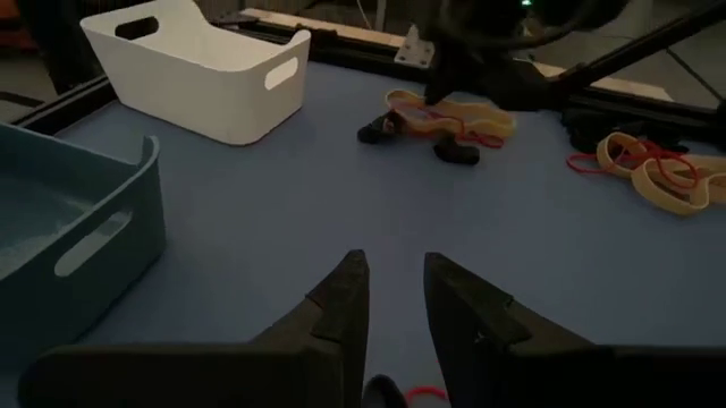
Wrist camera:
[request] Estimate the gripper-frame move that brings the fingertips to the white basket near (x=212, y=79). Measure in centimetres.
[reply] Left 14.2 centimetres, up 5.1 centimetres and forward 23.4 centimetres.
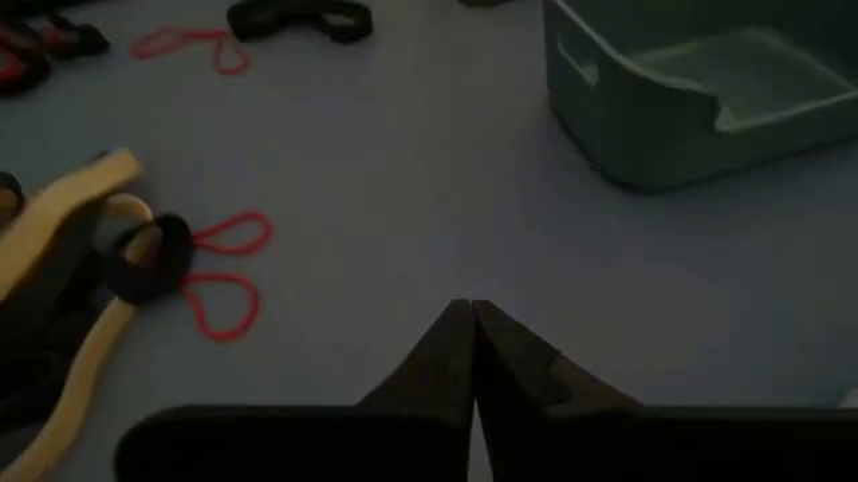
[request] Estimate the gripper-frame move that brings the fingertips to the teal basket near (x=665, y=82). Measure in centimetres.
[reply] Right 8.4 centimetres, up 5.5 centimetres and forward 9.4 centimetres.
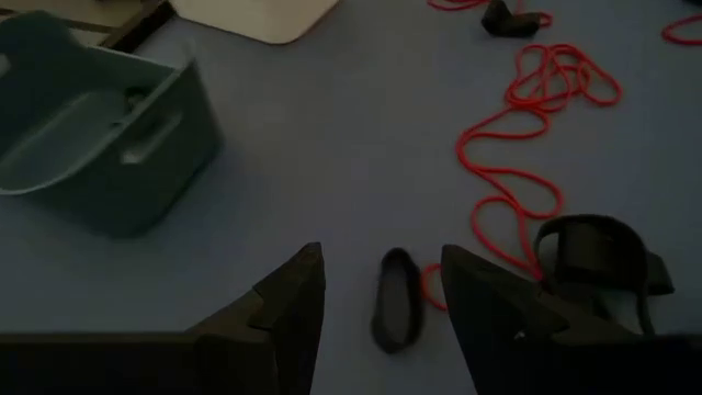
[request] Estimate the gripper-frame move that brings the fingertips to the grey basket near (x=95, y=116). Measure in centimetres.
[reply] Left 25.0 centimetres, up 1.7 centimetres and forward 23.6 centimetres.
